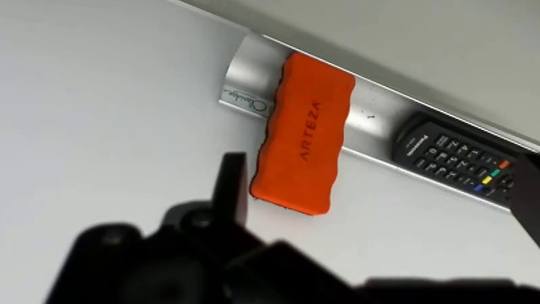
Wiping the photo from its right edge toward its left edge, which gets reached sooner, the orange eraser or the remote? the remote
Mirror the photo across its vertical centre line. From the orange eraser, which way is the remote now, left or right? left
